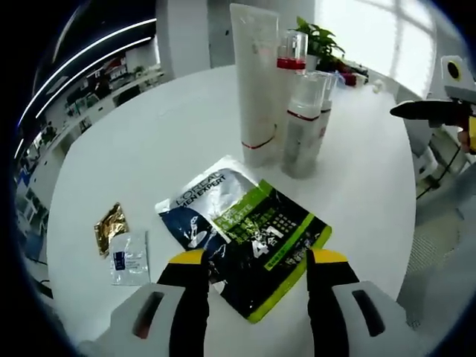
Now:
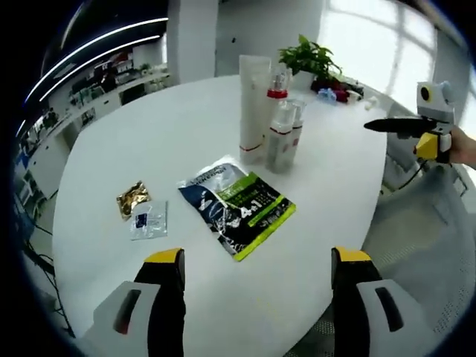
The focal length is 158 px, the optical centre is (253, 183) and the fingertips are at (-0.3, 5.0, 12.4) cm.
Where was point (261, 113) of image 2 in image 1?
[270, 91]
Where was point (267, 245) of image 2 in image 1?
[295, 293]
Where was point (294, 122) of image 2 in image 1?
[322, 103]
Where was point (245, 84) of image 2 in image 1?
[242, 45]
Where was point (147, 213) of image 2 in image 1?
[124, 251]
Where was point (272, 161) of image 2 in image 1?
[290, 161]
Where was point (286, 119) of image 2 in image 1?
[313, 97]
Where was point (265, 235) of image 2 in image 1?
[292, 281]
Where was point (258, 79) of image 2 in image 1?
[261, 39]
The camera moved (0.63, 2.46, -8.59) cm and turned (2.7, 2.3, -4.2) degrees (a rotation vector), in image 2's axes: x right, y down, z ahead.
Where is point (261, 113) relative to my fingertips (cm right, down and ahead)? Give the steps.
Match in image 1: (270, 91)
Lens distortion: too large to triangulate
Depth: about 23.1 cm
Right of the camera: about 1.2 cm
Down from the camera: about -11.0 cm
From the fingertips = (right, down, depth) - fingertips = (1.2, -11.0, 23.1) - (-0.3, 5.0, 12.4) = (1.5, -16.0, 10.7) cm
Is that point where the fingertips would close? no
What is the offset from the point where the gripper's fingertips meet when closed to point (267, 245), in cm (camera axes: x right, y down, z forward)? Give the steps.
Match in image 1: (295, 293)
Lens distortion: too large to triangulate
Depth: about 19.0 cm
Right of the camera: about 1.7 cm
Down from the camera: about 7.9 cm
From the fingertips = (right, down, depth) - fingertips = (1.7, 7.9, 19.0) - (-0.3, 5.0, 12.4) = (2.0, 2.9, 6.6) cm
Is that point where the fingertips would close? no
